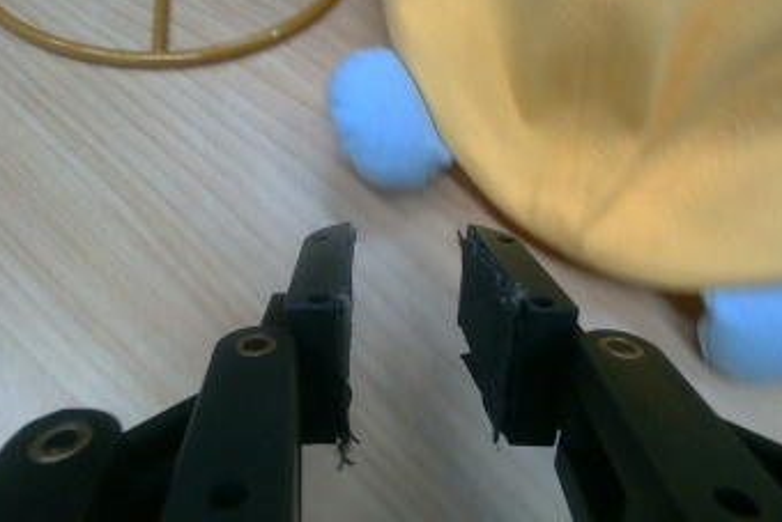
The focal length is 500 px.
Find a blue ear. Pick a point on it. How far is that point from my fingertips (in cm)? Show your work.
Where the fingertips would meet: at (397, 274), depth: about 11.2 cm
Blue ear: at (389, 141), depth: about 14.1 cm
Forward = object depth - fingertip depth = 14.1 - 11.2 = 2.9 cm
Right of the fingertips: about 0.0 cm
Down from the fingertips: about -3.6 cm
Straight-line distance = sqrt(forward^2 + right^2 + down^2) = sqrt(2.9^2 + 0.0^2 + (-3.6)^2) = 4.6 cm
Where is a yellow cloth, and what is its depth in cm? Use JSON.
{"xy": [633, 90], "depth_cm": 13.2}
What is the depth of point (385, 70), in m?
0.14
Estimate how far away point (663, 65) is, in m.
0.13
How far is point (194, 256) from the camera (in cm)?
14.8
